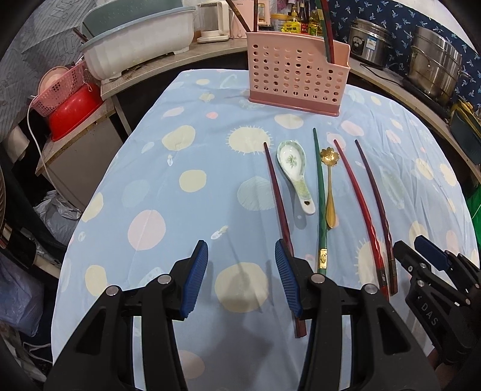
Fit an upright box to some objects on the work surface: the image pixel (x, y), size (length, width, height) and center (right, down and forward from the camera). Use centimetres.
- white ceramic spoon: [291, 157]; [11.3, 3.7, 2.5]; [7.1, -2.5, 20.6] cm

